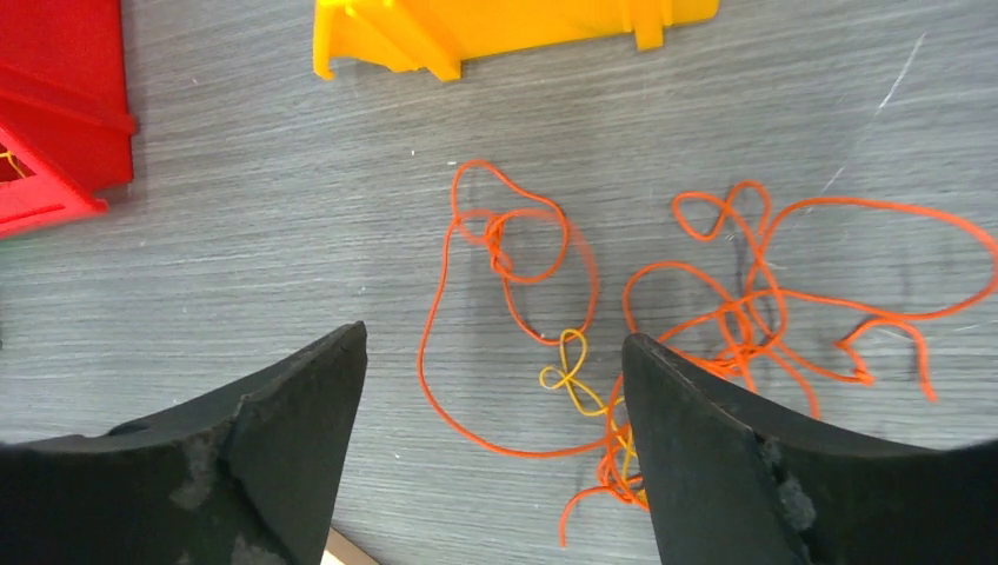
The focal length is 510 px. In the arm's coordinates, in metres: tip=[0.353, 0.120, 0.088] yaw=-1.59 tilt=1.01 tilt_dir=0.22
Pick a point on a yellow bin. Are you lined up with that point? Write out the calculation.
Yellow bin: at (400, 34)
Going straight down, the gripper lands at: (553, 337)
Error right in the picture ≈ -0.047 m
Error up in the picture ≈ 0.116 m
Picture right, in the arm's axes = (cos(yaw), sin(yaw)) = (cos(-1.59), sin(-1.59)) = (-0.019, -1.000)
Picture up, in the arm's axes = (-sin(yaw), cos(yaw)) = (1.000, -0.019)
Move = error right × picture right + error up × picture up = -0.047 × (-0.019, -1.000) + 0.116 × (1.000, -0.019) = (0.117, 0.045) m
Goal = tip + move = (0.353, 0.120) + (0.117, 0.045) = (0.470, 0.165) m
Length of the move = √(0.117² + 0.045²) = 0.125 m
Lined up (within 0.02 m)? 0.125 ≥ 0.02, so no
